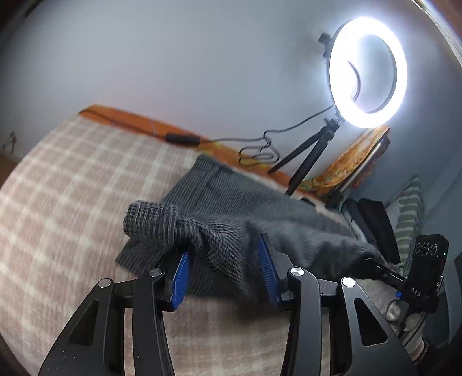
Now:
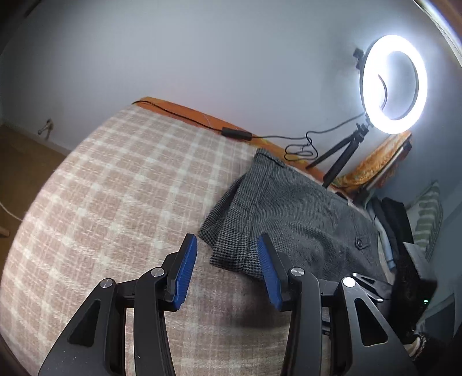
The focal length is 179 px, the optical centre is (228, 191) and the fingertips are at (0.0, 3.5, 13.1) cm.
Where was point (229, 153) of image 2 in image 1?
[170, 162]
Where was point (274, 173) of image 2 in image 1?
[215, 181]
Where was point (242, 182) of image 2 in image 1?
[170, 194]
